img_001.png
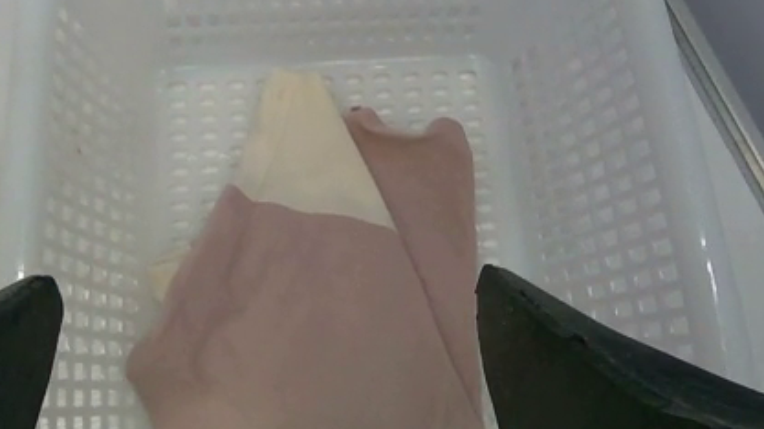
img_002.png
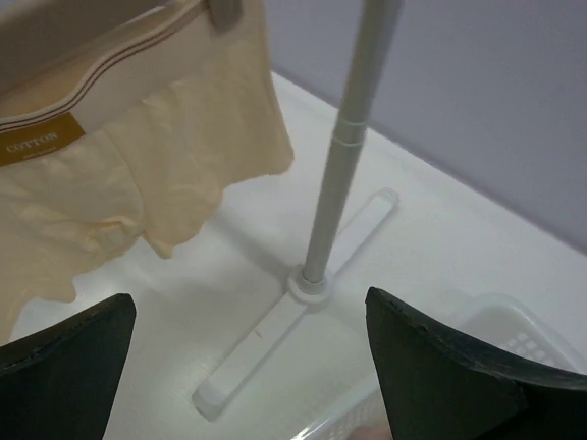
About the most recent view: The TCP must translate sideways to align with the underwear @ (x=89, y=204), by 128 mm to the left.
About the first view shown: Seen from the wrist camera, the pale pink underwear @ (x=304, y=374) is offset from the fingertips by 12 mm to the right.
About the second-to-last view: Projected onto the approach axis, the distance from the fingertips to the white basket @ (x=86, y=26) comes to 179 mm.
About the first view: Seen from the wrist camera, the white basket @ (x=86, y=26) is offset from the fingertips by 83 mm to the left.
